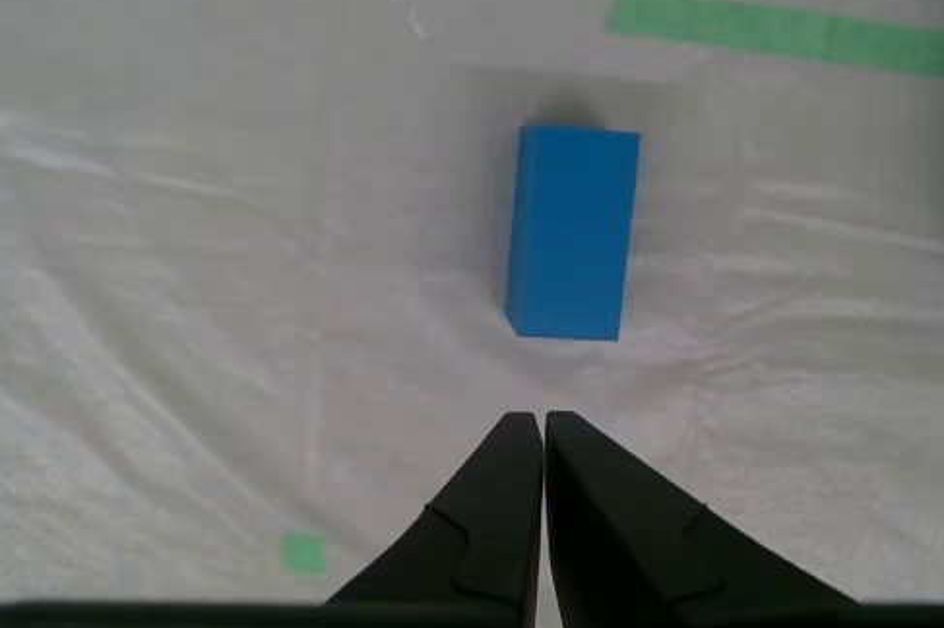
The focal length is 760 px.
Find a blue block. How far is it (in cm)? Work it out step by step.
Pixel: (576, 171)
Edge pixels: (562, 337), (580, 129)
Size in pixels = sqrt((580 - 562)**2 + (337 - 129)**2) = 209 px
Actual size ~ 7.9 cm
Distance from the camera = focal length * actual size / size in pixels = 760 * 7.9 / 209 = 28.7 cm
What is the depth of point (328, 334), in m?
0.322
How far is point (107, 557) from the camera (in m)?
0.335
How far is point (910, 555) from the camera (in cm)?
36.3
